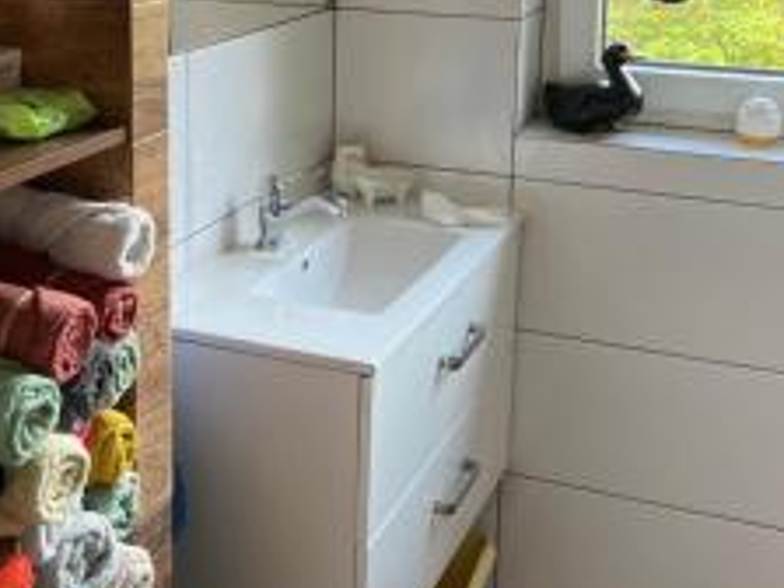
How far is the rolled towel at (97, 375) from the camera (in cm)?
131.2
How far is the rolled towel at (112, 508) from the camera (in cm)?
139.3
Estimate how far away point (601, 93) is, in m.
2.33
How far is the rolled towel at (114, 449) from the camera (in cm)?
138.4
